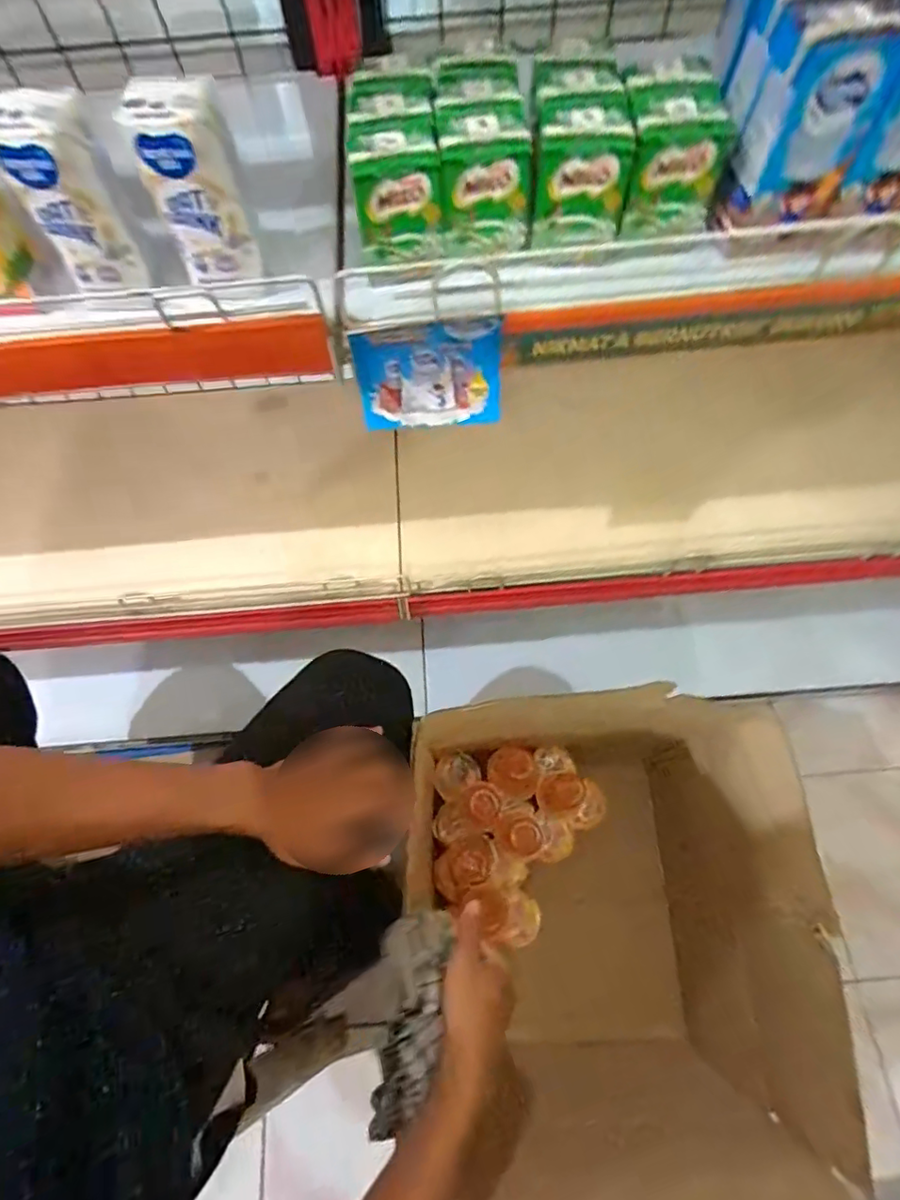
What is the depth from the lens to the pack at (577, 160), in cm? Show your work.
Edge pixels: (584, 49), (584, 244)
Physical size across the line of sight: about 12.3 cm
Apparent size = 244 - 49 = 195 px
Focal length: about 560 px
Distance from the camera = focal length * physical size / apparent size = 560 * 12.3 / 195 = 35.3 cm
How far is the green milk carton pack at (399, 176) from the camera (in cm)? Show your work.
Edge pixels: (383, 68), (401, 262)
Physical size across the line of sight: about 12.4 cm
Apparent size = sqrt((401 - 383)^2 + (262 - 68)^2) = 195 px
Distance from the camera = focal length * physical size / apparent size = 560 * 12.4 / 195 = 35.6 cm
